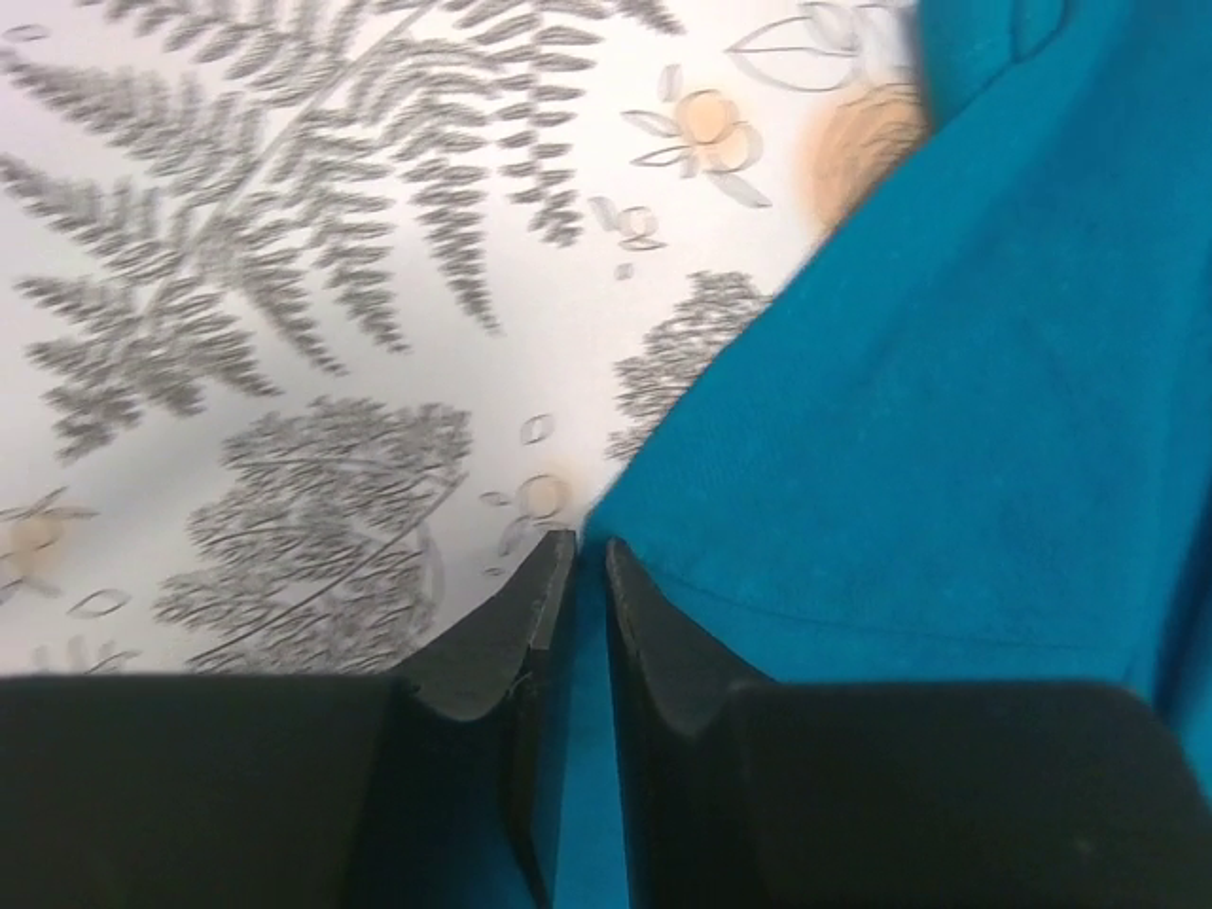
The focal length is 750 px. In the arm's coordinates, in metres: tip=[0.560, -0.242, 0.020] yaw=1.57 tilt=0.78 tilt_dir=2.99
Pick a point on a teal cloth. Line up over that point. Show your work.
Teal cloth: at (940, 472)
Spot straight below the gripper: (583, 548)
Offset right in the image ≈ 0.076 m
Offset up in the image ≈ 0.015 m
Image right, in the arm's axes = (cos(yaw), sin(yaw)) = (cos(1.57), sin(1.57)) = (0.001, 1.000)
Image up, in the arm's axes = (-sin(yaw), cos(yaw)) = (-1.000, 0.001)
Move = offset right * image right + offset up * image up = 0.076 * (0.001, 1.000) + 0.015 * (-1.000, 0.001) = (-0.015, 0.076) m
Target = tip + move = (0.560, -0.242) + (-0.015, 0.076) = (0.545, -0.166) m
Length of the move = sqrt((-0.015)^2 + 0.076^2) = 0.077 m
Lined up before the move (within 0.02 m)? 0.077 >= 0.02, so no
